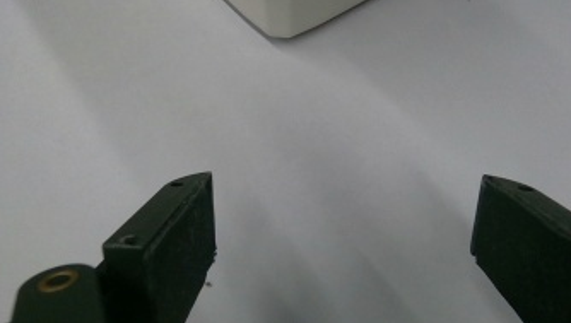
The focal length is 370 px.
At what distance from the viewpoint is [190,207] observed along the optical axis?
8.3 centimetres

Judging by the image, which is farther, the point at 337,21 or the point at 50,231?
the point at 337,21

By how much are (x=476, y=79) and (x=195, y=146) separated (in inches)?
5.28

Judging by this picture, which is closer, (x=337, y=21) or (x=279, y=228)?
(x=279, y=228)

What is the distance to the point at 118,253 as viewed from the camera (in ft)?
0.214

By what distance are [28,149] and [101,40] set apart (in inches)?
2.46

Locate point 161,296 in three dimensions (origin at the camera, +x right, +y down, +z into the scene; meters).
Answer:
(-0.023, 0.025, 0.069)

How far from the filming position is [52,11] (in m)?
0.194

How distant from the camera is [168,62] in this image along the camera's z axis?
0.583ft

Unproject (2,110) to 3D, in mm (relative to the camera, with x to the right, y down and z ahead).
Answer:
(-121, -22, 166)

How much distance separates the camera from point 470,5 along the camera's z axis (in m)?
0.198

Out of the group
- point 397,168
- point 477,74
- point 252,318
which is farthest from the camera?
point 477,74

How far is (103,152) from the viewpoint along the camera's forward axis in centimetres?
15.5

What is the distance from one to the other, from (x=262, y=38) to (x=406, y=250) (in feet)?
0.393

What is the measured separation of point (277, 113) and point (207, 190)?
77mm

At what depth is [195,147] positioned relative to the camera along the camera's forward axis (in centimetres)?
15.6

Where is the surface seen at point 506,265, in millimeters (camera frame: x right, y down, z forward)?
(51, 24, 82)

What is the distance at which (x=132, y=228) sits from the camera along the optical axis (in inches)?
2.80

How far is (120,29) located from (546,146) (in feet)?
0.677

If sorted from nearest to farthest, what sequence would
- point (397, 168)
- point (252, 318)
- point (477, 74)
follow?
point (252, 318), point (397, 168), point (477, 74)

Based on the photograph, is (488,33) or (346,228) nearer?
(346,228)

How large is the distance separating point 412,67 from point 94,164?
147mm

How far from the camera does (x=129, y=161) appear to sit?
0.154 m
